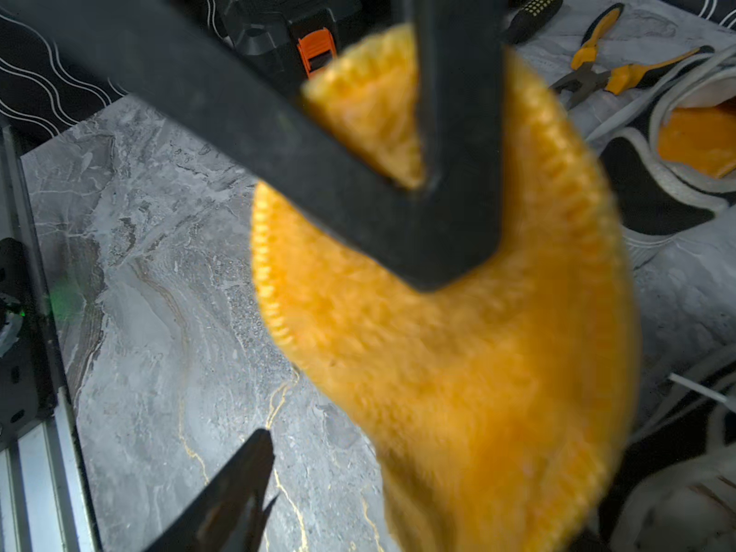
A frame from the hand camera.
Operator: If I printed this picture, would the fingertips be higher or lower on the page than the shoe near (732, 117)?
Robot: lower
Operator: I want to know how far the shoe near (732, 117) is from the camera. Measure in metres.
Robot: 0.236
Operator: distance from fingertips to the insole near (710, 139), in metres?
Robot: 0.324
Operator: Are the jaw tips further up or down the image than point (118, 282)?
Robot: down
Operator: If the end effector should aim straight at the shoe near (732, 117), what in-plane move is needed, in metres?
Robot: right 0.270 / up 0.079
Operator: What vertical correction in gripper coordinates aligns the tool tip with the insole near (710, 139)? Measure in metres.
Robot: up 0.066
